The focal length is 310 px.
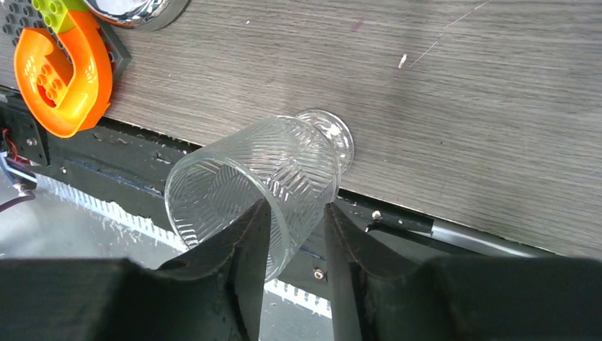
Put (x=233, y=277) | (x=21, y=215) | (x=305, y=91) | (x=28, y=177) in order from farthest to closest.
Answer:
(x=21, y=215) → (x=28, y=177) → (x=305, y=91) → (x=233, y=277)

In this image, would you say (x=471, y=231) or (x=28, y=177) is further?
(x=28, y=177)

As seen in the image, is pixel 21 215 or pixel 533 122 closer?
pixel 533 122

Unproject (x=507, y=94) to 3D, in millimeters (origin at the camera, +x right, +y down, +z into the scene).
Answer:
(114, -42, 171)

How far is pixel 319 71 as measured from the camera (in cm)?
21.1

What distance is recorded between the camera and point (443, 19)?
170 mm

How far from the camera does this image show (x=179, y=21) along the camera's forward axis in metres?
0.244

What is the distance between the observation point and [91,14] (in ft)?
0.868

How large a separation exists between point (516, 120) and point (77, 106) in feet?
1.192

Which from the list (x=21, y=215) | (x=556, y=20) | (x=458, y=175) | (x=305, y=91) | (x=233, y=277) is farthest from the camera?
(x=21, y=215)

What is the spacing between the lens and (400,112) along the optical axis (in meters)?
0.199

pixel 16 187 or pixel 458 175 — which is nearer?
pixel 458 175

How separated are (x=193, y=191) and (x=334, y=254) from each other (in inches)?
3.76

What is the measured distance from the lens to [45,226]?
1.620ft

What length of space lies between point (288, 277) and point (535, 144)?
219 mm

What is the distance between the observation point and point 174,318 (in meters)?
0.048

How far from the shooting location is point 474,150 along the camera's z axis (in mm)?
189

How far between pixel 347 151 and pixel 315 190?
0.220 feet

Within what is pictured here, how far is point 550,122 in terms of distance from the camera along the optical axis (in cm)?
16.7

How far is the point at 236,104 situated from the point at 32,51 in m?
0.226

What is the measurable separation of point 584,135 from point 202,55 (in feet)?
0.833

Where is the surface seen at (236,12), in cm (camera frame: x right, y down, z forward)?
(-4.6, -11.2, 22.1)

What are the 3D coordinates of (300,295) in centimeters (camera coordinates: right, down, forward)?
(-0.1, 12.0, 29.7)
